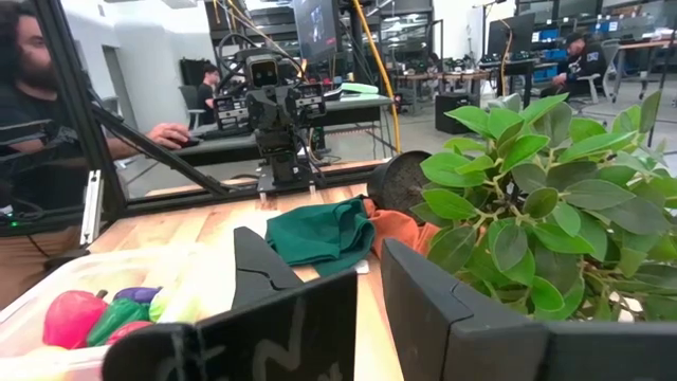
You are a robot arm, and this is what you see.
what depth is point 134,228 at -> Roughly 0.662m
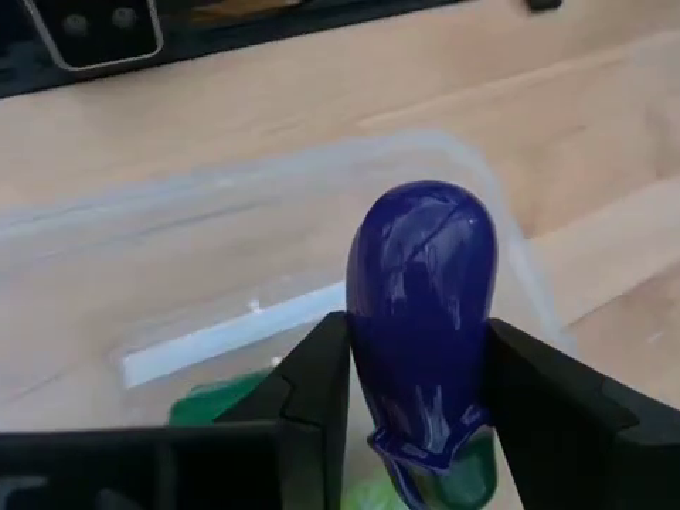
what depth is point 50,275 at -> Roughly 0.188m
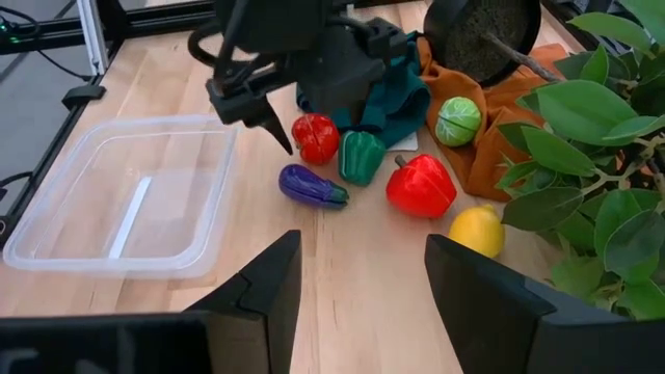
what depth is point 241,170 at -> Roughly 0.393m
